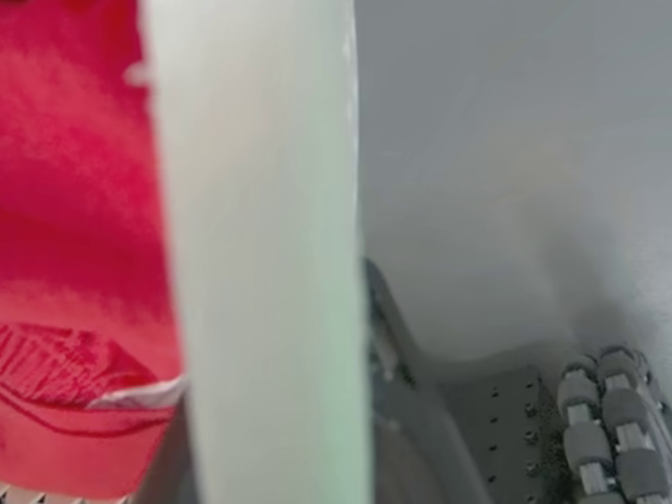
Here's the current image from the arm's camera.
### From this vantage point, how far off is pixel [519, 451]? No need to be exact.
381 mm

### In this picture, how far from the camera is pixel [577, 125]? No need to be exact.
376 mm

### Say the depth of pixel [24, 390]. No need to be exact.
185 mm

### depth check: pixel [408, 2] beyond pixel [79, 367]? Return a boolean.
true

